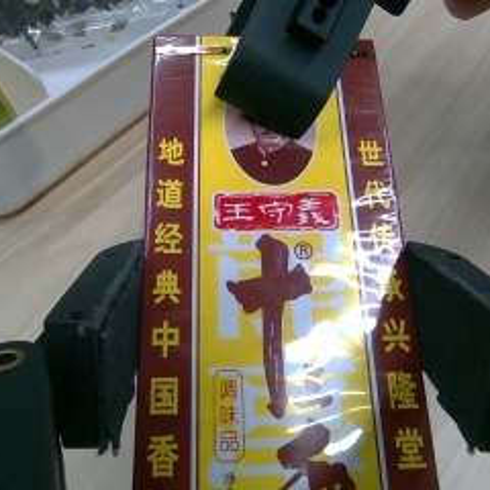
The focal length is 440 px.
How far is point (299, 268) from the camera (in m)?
0.085
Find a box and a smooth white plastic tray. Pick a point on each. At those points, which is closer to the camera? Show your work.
Box: pixel (282, 399), depth ≈ 7.6 cm
Smooth white plastic tray: pixel (78, 99), depth ≈ 20.9 cm
Depths: 7.6 < 20.9
Closer: box
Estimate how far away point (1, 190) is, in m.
0.205
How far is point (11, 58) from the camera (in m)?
0.194
